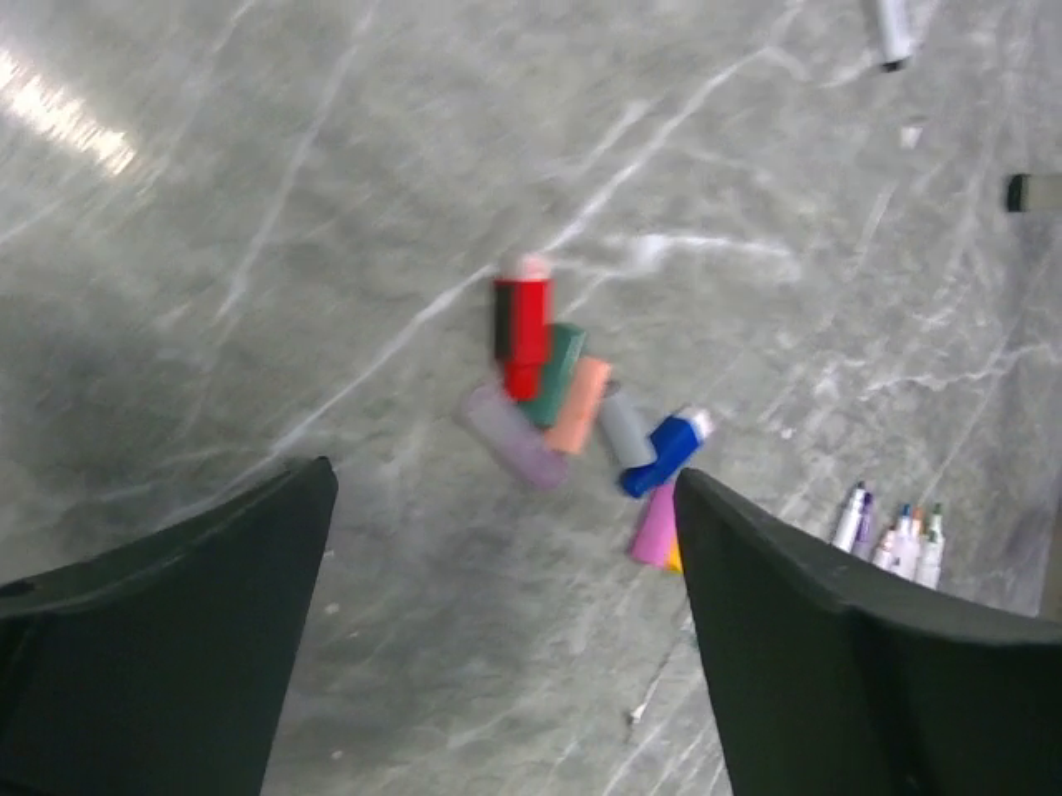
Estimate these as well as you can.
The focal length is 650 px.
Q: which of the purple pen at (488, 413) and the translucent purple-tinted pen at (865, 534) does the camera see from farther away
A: translucent purple-tinted pen
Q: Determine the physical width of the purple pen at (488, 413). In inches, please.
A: 0.6
